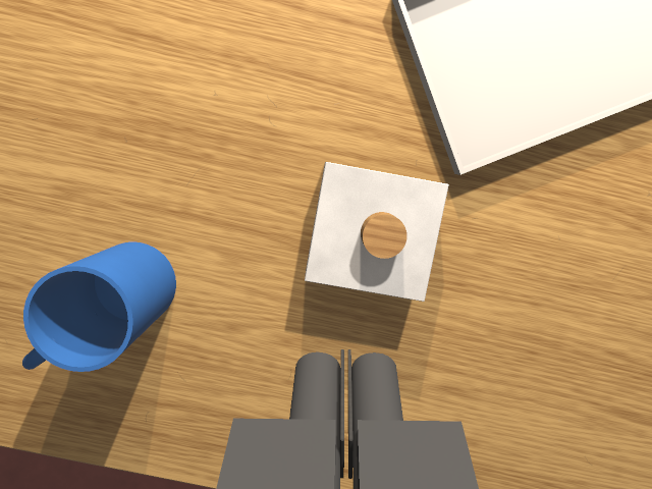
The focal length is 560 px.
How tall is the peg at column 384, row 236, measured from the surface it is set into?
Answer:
2.0 centimetres
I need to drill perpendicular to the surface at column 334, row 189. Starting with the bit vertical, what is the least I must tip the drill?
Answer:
0°
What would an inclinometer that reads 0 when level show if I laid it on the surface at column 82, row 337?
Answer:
90°
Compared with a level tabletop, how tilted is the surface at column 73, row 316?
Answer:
90°
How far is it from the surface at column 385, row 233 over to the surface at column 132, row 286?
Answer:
17.4 centimetres
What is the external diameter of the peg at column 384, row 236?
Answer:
3.2 centimetres
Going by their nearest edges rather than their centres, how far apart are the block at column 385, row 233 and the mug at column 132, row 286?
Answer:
10.7 centimetres
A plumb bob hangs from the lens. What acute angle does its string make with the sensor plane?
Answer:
82°
